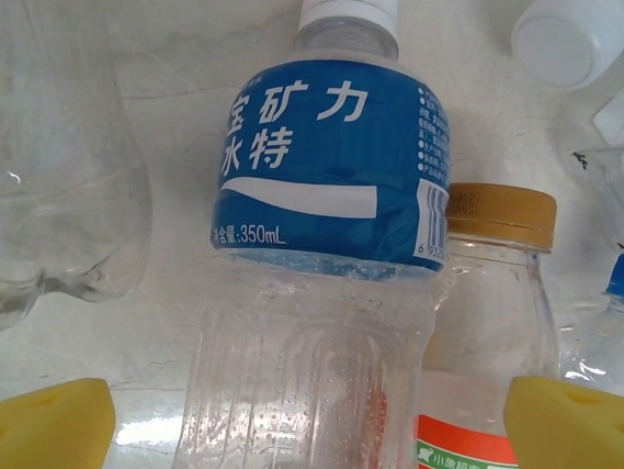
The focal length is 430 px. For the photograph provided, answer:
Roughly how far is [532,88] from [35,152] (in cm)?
18.5

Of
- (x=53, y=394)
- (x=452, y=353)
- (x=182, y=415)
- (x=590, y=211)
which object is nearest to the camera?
(x=53, y=394)

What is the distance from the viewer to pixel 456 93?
6.59 inches

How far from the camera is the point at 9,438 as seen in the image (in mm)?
64

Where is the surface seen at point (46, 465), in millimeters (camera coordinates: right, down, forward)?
(-44, 38, 69)

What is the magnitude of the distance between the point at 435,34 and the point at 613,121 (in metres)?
0.09

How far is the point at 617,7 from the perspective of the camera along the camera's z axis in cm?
13.1

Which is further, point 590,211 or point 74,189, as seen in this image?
point 590,211

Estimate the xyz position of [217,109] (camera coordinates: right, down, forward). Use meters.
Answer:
(-0.032, -0.042, 0.145)

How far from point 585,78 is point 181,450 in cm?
18.9

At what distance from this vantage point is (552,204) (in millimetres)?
139

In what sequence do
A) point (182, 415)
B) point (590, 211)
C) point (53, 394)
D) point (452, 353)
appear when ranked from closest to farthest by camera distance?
1. point (53, 394)
2. point (452, 353)
3. point (182, 415)
4. point (590, 211)

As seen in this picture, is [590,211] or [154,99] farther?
[590,211]

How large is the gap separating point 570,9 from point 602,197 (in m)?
0.10

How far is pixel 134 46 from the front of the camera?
0.14m

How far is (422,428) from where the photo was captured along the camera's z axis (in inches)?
5.02

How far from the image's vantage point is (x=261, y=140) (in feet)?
0.33

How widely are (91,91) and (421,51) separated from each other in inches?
4.58

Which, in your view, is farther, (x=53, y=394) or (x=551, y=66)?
(x=551, y=66)

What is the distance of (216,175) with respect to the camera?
14.7cm

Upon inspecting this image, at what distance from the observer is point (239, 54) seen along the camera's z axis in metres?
0.14

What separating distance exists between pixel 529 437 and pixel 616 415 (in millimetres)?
19

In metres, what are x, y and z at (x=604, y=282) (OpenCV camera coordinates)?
(0.135, 0.022, 0.199)
